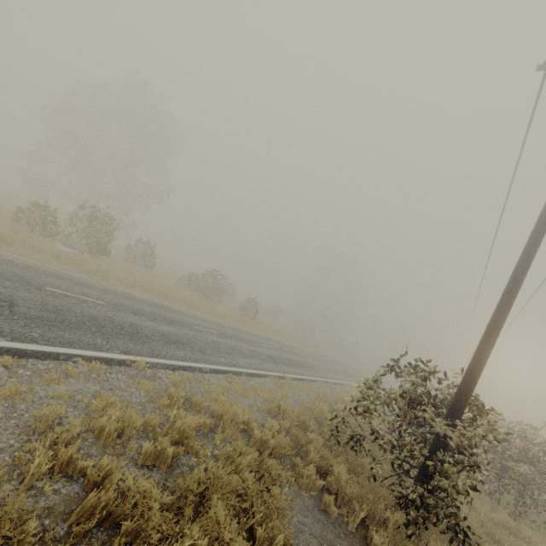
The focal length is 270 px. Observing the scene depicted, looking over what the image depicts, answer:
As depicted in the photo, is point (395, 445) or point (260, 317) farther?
point (260, 317)

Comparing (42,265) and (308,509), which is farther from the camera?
(42,265)

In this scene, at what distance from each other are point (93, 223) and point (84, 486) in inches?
749

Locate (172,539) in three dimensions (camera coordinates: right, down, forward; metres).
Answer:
(-1.19, 3.18, 3.25)

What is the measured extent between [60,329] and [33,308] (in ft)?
3.24

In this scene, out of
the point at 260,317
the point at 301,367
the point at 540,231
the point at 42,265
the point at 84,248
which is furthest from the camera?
the point at 260,317

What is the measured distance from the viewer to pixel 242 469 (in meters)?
4.77

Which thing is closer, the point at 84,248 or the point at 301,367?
the point at 301,367

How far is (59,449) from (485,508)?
11.8 metres

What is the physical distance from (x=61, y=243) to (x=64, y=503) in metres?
21.7

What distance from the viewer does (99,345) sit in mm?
6438

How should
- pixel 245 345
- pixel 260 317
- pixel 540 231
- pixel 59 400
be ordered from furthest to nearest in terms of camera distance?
pixel 260 317 > pixel 245 345 > pixel 540 231 > pixel 59 400

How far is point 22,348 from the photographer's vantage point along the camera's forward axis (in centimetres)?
495

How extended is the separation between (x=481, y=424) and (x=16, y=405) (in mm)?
8633

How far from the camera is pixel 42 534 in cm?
264

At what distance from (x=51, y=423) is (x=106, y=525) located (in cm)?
153

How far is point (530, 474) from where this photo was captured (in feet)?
32.6

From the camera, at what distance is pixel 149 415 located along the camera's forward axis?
4902mm

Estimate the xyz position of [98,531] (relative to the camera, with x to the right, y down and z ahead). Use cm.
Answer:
(-188, 278, 294)

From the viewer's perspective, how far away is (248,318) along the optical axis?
28.2 m

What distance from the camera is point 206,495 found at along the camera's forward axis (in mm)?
4004

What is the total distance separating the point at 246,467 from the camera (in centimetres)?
484
